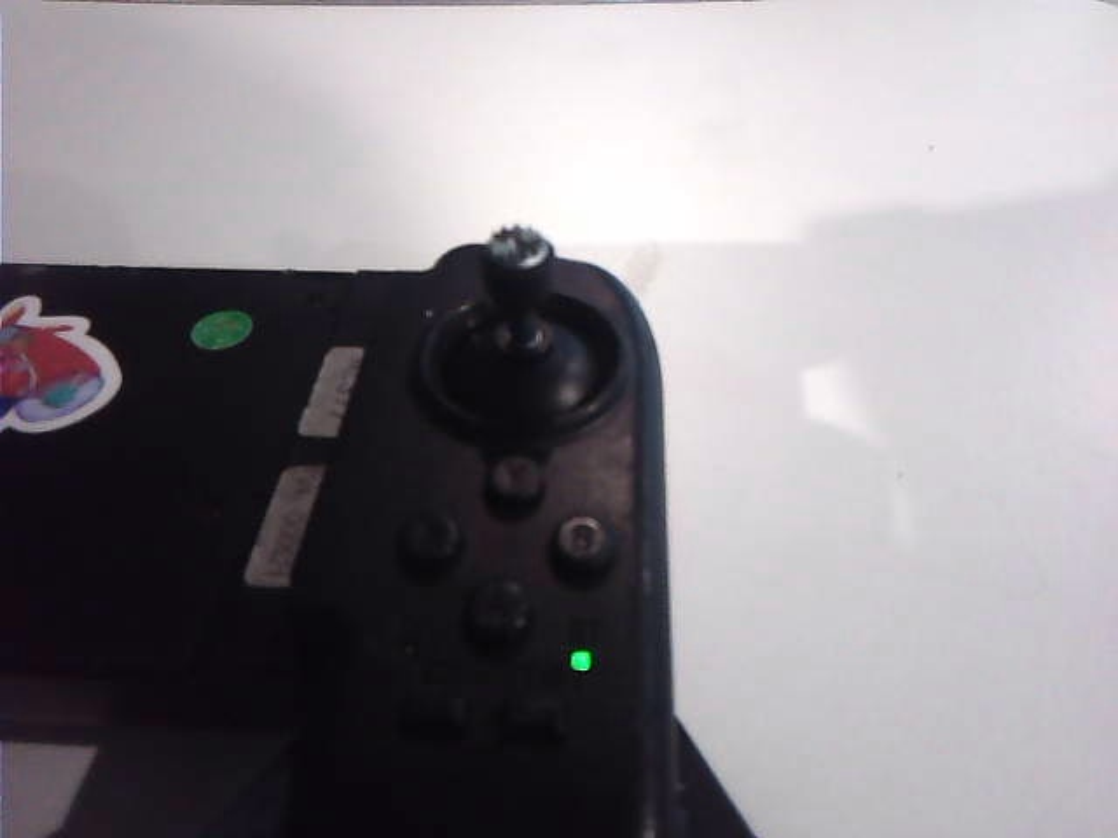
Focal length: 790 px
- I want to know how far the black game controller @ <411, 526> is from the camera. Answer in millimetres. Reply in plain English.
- Approximately 95 millimetres.
